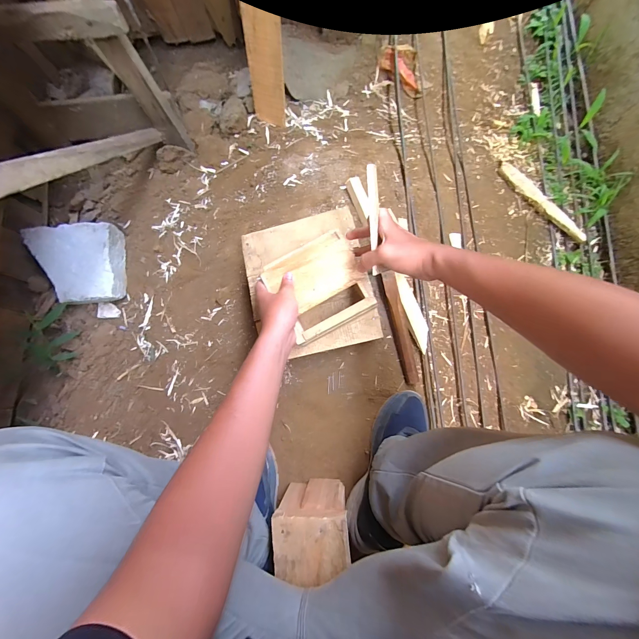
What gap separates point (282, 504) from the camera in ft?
1.631

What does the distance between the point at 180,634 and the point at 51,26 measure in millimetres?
901

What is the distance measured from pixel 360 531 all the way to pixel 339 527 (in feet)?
0.329

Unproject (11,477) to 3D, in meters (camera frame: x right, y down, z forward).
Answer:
(-0.239, 0.123, 0.223)

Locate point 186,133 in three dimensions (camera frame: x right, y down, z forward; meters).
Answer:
(-0.376, -0.526, 0.812)

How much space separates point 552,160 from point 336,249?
2.631 ft

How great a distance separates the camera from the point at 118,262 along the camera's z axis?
76.5cm

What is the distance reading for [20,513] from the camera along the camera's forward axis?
21.6 centimetres

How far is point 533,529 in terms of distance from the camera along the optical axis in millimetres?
188

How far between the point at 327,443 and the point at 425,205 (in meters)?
0.627

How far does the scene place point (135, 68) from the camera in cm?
63.2

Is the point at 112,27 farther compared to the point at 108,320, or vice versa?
the point at 108,320

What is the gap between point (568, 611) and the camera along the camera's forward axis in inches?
6.18

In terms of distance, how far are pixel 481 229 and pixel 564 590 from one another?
769 millimetres

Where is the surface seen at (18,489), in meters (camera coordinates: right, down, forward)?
(-0.232, 0.131, 0.222)

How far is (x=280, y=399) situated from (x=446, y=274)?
1.428 feet

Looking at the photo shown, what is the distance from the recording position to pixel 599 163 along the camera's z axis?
0.751 metres

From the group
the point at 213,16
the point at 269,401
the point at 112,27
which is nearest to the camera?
the point at 269,401

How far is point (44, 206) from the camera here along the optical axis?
803 millimetres

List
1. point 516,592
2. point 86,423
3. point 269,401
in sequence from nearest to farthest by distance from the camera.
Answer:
point 516,592 → point 269,401 → point 86,423

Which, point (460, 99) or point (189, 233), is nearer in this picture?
point (189, 233)

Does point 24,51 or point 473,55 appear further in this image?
point 473,55

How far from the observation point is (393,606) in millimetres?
269
